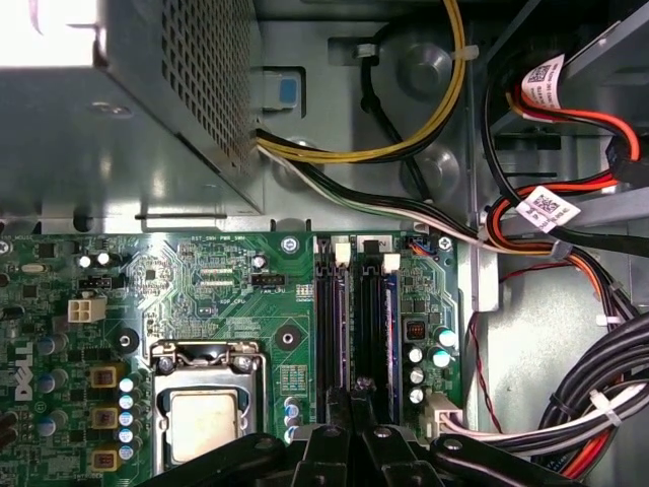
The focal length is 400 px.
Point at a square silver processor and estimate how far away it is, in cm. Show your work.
Position in the image: (204, 416)
Opposite edges: (169, 427), (237, 426)
Size in the image = √((237 - 169)² + (427 - 426)²) = 68 px
Real size ≈ 3.0 cm
Depth = focal length × real size / size in the image = 400 × 3.0 / 68 = 17.6 cm
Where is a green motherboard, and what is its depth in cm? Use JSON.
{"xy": [132, 334], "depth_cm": 18.5}
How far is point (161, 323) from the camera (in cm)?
18.6
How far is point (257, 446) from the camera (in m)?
0.099
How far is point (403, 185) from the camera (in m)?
0.201
